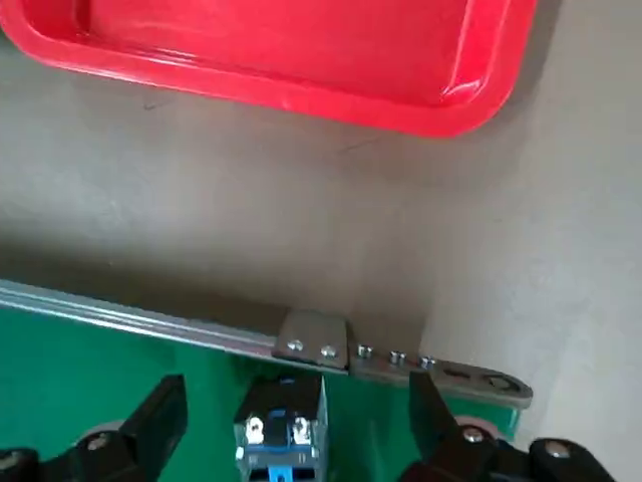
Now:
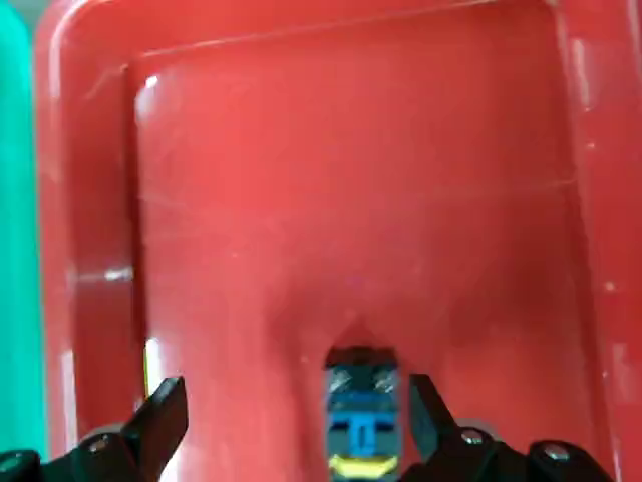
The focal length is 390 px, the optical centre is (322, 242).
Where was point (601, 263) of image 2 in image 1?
out of view
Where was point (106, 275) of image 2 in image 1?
out of view
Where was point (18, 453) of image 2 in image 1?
on the gripper
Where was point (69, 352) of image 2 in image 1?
out of view
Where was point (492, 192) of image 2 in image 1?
out of view
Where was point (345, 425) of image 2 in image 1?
moved
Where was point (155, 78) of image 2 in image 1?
out of view
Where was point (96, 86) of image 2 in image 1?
out of view
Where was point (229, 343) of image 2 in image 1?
out of view
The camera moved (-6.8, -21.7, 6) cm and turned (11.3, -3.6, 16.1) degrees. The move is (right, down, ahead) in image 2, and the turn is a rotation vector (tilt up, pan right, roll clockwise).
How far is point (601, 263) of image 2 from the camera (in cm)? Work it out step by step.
Same point in image 1: out of view, so can't triangulate
Depth by eye ≈ 16.6 cm
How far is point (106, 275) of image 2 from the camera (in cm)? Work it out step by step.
Same point in image 1: out of view, so can't triangulate
Depth by eye ≈ 18.2 cm
